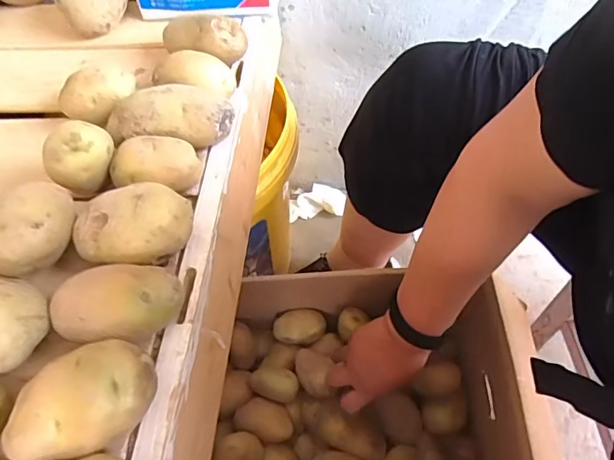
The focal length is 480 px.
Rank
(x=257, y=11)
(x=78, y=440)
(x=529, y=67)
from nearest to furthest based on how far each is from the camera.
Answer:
(x=78, y=440) < (x=529, y=67) < (x=257, y=11)

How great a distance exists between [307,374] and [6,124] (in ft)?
1.427

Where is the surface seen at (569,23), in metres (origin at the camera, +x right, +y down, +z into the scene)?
(0.349, -0.275, 0.605)

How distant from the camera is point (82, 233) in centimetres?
35.6

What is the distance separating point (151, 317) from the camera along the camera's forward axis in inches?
12.75

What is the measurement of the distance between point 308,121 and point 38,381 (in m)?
0.604

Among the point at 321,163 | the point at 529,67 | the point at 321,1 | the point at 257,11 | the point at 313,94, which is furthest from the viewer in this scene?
the point at 321,163

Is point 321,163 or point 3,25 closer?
point 3,25

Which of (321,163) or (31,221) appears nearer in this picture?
(31,221)

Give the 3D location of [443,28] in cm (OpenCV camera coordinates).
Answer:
(18.7, -27.6, 63.4)

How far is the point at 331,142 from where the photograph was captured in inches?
33.27

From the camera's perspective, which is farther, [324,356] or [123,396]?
[324,356]

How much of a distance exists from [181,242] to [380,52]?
45.5 cm

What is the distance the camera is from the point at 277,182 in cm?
58.8

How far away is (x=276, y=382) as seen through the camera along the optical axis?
63.2 cm

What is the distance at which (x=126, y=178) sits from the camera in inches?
15.46

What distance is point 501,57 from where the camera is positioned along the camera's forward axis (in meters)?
0.445

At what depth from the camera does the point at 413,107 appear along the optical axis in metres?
0.456

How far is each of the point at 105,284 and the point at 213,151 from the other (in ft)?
0.526

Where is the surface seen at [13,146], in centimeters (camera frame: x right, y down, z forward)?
(-28.3, -8.2, 47.9)

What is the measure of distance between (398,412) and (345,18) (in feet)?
1.762

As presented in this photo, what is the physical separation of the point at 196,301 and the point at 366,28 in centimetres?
45.9

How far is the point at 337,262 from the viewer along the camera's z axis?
0.778 m
